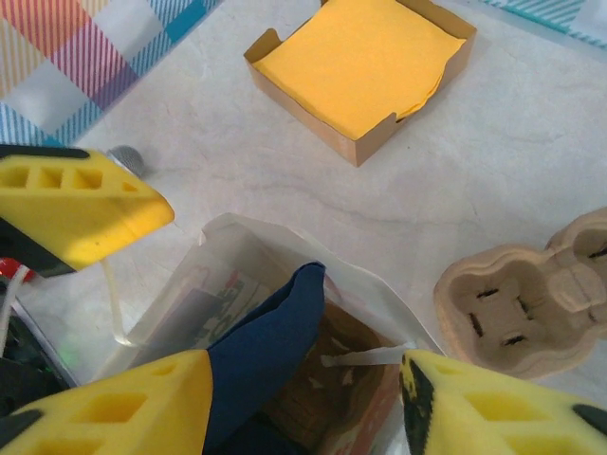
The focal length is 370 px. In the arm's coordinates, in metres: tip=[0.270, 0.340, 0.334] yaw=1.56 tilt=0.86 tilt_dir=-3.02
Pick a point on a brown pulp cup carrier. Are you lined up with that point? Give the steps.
Brown pulp cup carrier: at (512, 295)
Where the gripper would land if lowered vertically: (350, 379)
Offset right in the image ≈ 0.155 m
Offset up in the image ≈ 0.070 m
Image right, in the arm's axes = (cos(yaw), sin(yaw)) = (cos(1.56), sin(1.56)) = (0.011, 1.000)
Image up, in the arm's axes = (-sin(yaw), cos(yaw)) = (-1.000, 0.011)
Move = offset right · image right + offset up · image up = 0.155 · (0.011, 1.000) + 0.070 · (-1.000, 0.011) = (-0.068, 0.156) m
New position = tip + move = (0.270, 0.340) + (-0.068, 0.156) = (0.202, 0.496) m
Distance to move = √((-0.068)² + 0.156²) = 0.170 m
Lined up (within 0.02 m)? 0.170 ≥ 0.02, so no
